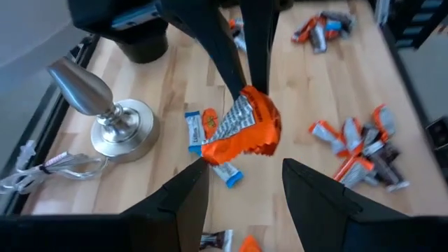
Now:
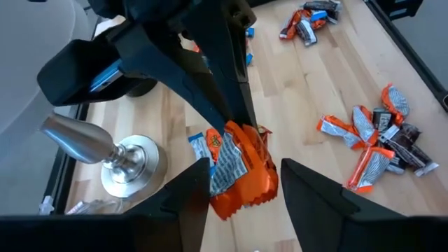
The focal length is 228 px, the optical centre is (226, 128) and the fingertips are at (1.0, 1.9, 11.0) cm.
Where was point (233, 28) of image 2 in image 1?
[274, 5]
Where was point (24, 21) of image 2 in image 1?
out of view
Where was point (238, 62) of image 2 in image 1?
[270, 36]
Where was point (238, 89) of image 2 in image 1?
[264, 59]
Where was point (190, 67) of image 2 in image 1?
[223, 30]
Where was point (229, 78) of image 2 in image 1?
[262, 49]
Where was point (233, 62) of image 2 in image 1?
[267, 34]
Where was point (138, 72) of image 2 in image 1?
[174, 15]
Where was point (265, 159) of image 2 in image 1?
[275, 117]
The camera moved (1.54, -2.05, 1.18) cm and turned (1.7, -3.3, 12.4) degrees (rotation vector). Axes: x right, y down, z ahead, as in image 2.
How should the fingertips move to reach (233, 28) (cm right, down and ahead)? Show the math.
Same point in image 1: (274, 5)
Lens distortion: small
Corrected for the turn = (274, 5) rotated by (-1.7, 3.3, -12.4) degrees = (260, 4)
Parallax in x = 260 - 233 = 27 px
Pixels from centre = 260 - 226 = 34 px
Depth = (focal length * move right - pixels from centre * move ahead) / parallax = (228 * 1.54 - 34 * 1.18) / 27 = (351.12 - 40.12) / 27 = 311 / 27 = 11.5 cm
Right of the camera = (x - centre x) * depth / focal length = (233 - 226) * 11.5 / 228 = 0.4 cm
Down from the camera = (y - centre y) * depth / focal length = (28 - 128) * 11.5 / 228 = -5.0 cm
From the fingertips = (right, down, depth) - fingertips = (0.4, -5.0, 11.5) - (1.0, 1.9, 11.0) = (-0.6, -6.9, 0.5) cm
Between the fingers? no
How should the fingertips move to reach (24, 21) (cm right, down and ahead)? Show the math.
Same point in image 1: out of view, so can't triangulate
Estimated depth ≈ 17.2 cm
Right of the camera ≈ -15.4 cm
Down from the camera ≈ -8.2 cm
From the fingertips = (right, down, depth) - fingertips = (-15.4, -8.2, 17.2) - (1.0, 1.9, 11.0) = (-16.4, -10.1, 6.2) cm
Between the fingers? no
